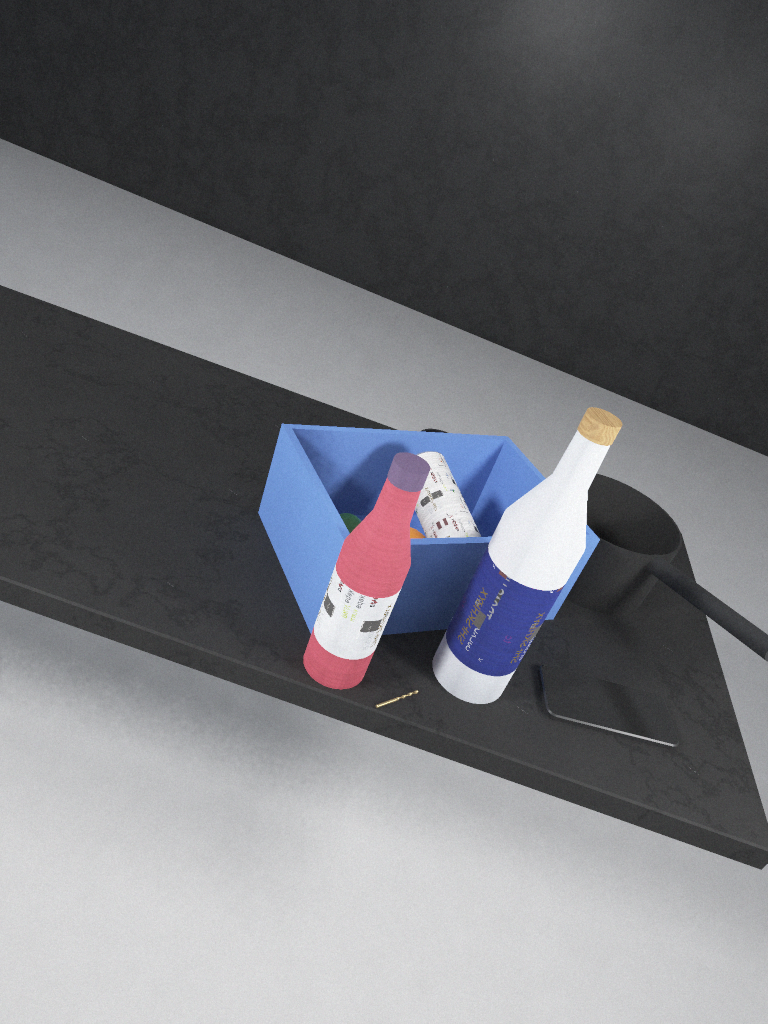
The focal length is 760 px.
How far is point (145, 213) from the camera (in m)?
3.982
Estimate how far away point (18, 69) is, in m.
4.035
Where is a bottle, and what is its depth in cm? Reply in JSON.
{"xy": [366, 580], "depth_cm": 62.4}
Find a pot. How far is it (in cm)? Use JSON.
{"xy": [635, 573], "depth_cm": 88.5}
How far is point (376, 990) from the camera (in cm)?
126.2
